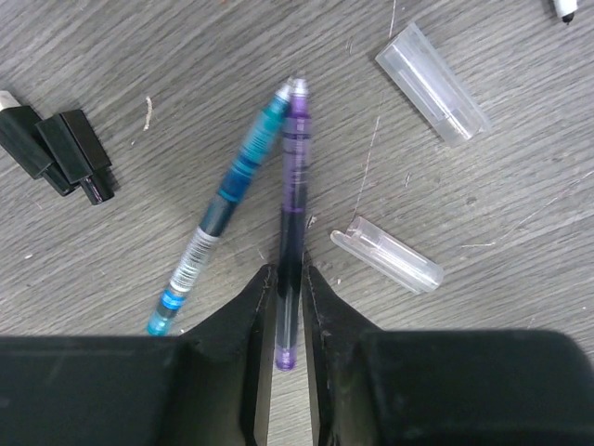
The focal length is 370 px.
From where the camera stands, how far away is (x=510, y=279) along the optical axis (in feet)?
0.477

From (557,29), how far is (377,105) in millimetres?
58

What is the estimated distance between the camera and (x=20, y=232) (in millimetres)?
155

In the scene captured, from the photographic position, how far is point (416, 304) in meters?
0.153

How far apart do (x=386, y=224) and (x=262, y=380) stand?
7.8cm

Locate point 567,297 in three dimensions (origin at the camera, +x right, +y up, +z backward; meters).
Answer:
(0.112, -0.029, -0.147)

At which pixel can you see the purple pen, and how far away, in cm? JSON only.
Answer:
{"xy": [295, 177], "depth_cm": 13.1}

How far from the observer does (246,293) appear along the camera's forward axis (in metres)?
0.109

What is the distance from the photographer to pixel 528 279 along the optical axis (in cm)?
14.5

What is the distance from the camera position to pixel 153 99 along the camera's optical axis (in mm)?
129

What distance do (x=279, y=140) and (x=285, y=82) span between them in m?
0.020

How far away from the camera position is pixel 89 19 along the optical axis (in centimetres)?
12.1

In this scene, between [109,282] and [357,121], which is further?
[109,282]

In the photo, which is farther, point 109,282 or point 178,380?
point 109,282

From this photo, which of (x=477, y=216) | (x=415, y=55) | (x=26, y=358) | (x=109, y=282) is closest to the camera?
(x=26, y=358)

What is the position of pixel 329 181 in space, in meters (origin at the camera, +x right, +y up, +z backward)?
(0.014, 0.017, -0.136)

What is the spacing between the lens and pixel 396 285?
0.151m

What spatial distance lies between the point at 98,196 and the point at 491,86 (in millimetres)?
143

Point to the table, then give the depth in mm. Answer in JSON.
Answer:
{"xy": [483, 195], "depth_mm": 133}
